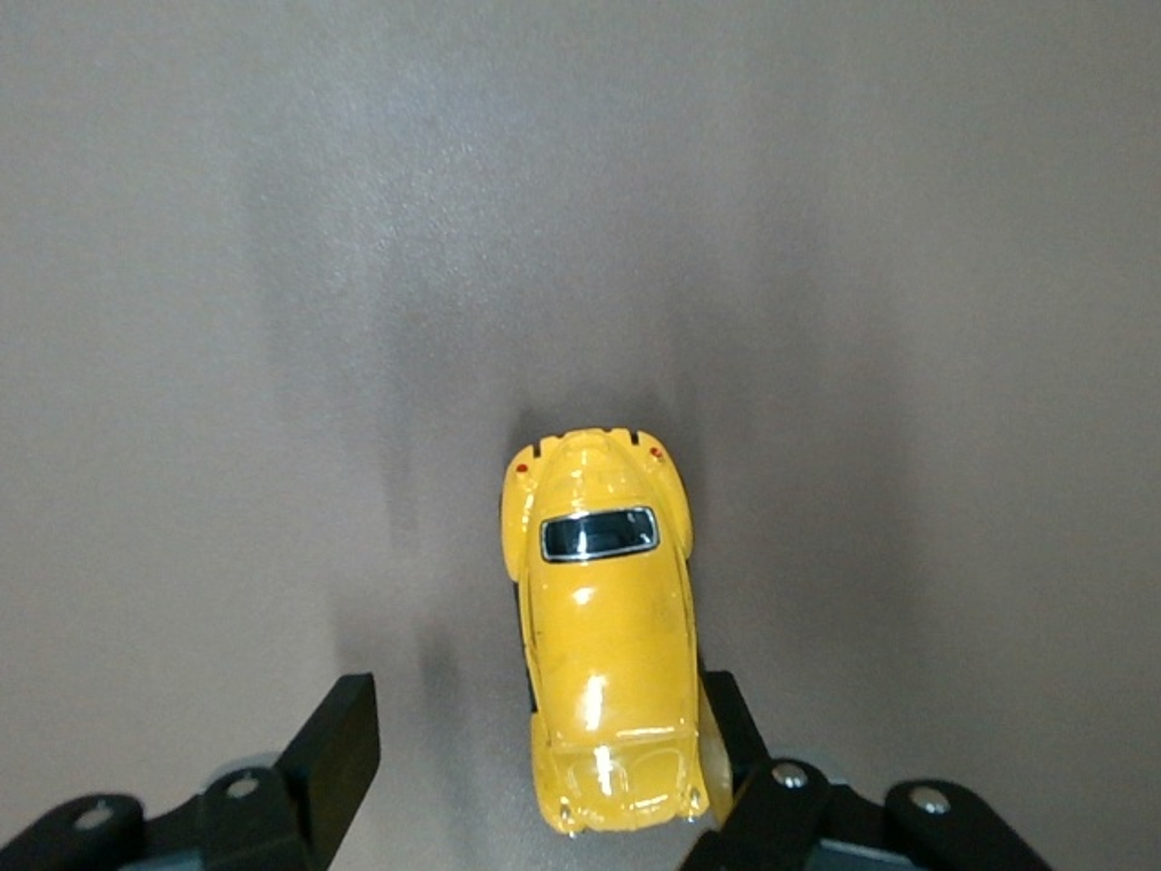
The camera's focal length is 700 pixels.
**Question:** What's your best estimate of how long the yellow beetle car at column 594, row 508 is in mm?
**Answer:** Based on the photo, the length of the yellow beetle car at column 594, row 508 is estimated at 96mm.

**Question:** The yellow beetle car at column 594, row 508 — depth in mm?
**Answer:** From the lens, the yellow beetle car at column 594, row 508 is about 161mm away.

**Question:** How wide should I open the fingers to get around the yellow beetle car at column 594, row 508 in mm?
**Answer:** The span of the yellow beetle car at column 594, row 508 from edge to edge is 41mm.

